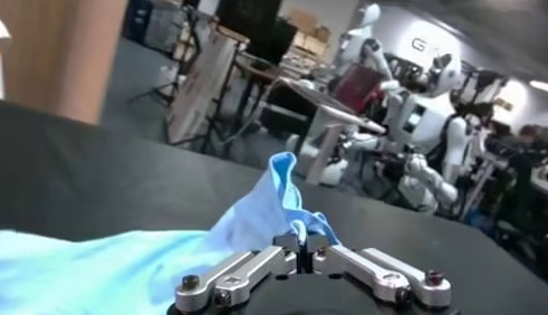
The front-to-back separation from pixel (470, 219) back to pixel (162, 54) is 230 cm.
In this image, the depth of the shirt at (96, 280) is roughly 27 cm.
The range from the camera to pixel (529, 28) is 602 cm.
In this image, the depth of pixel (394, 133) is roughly 206 cm.
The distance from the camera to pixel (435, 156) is 194 cm.
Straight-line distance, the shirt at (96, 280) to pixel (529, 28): 764 cm.
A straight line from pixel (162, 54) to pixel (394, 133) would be 440 cm long.
